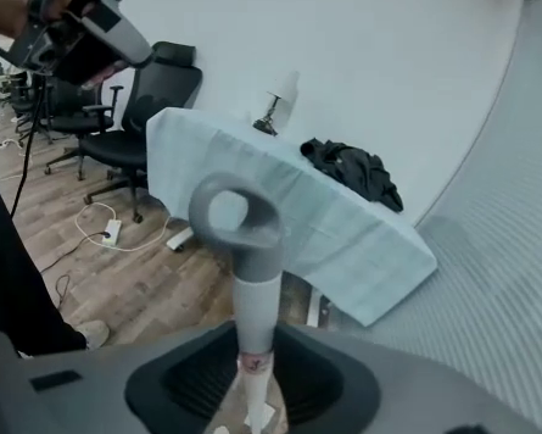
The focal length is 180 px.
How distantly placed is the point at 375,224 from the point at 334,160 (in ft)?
1.042

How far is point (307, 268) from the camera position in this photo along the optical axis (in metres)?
0.756

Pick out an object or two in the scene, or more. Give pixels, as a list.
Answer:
- grey ring-topped handle [255,276]

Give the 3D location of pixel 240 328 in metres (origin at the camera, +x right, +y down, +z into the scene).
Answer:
(-0.017, 0.063, 0.093)

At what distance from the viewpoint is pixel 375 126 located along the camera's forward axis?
93.0 cm

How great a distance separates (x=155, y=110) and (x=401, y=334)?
1.881 m

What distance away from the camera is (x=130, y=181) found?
107.3 cm

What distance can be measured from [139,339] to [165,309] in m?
0.188

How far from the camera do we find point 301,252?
721 mm

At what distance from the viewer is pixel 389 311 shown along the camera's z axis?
0.698m

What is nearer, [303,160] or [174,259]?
[303,160]

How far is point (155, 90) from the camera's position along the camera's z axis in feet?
3.385

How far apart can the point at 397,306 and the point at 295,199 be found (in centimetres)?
64.7

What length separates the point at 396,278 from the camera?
632mm

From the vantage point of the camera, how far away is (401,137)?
0.904 metres

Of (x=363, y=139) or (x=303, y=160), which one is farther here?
(x=363, y=139)

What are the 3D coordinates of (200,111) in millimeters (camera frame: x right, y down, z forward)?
(-330, -509, 783)

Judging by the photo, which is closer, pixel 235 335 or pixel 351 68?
pixel 235 335
